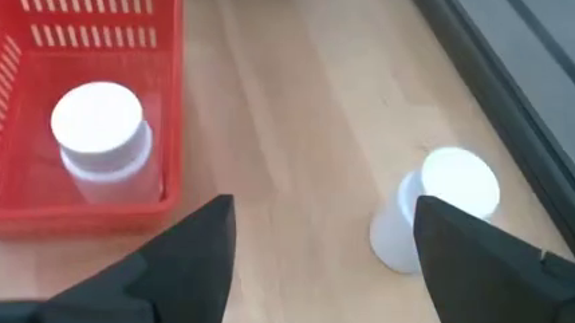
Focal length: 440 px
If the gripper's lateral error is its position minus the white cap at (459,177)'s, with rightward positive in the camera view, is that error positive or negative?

negative

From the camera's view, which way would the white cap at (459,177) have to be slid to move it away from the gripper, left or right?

right

